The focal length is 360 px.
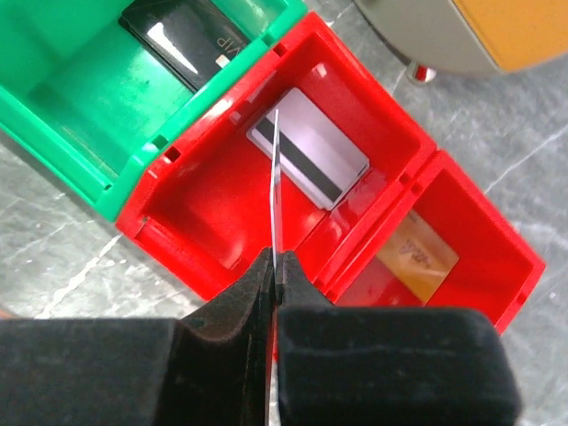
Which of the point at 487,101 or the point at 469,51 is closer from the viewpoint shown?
the point at 469,51

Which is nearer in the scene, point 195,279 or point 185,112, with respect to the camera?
point 185,112

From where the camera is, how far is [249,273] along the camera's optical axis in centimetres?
11.5

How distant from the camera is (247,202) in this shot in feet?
0.932

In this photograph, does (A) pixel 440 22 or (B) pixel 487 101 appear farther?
(B) pixel 487 101

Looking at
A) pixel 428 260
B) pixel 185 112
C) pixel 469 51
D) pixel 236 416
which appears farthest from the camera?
pixel 428 260

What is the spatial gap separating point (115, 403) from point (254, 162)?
263 millimetres

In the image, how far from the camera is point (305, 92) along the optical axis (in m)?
0.283

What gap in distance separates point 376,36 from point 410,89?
5.6 cm

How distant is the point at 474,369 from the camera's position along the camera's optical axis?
0.098 feet

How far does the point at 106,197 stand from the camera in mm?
221

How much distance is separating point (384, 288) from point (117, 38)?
28.7 cm

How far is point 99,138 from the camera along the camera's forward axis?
264 mm

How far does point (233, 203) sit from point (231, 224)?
0.65 inches

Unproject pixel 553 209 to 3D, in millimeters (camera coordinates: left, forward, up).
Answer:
(-270, 351, 4)

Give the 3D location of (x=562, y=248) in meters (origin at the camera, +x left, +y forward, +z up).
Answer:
(-0.280, 0.352, -0.036)

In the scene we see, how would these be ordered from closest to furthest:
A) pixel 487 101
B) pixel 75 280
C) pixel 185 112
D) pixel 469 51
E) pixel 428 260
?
pixel 185 112, pixel 469 51, pixel 75 280, pixel 428 260, pixel 487 101

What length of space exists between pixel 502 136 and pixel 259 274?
12.97 inches

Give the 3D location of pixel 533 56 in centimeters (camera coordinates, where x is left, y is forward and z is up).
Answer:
(-15.0, 21.0, 9.4)

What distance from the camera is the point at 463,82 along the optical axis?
0.334m

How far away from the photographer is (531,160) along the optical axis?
0.348 meters

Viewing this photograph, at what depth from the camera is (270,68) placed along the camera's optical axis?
211mm

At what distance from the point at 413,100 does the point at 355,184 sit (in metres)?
0.102
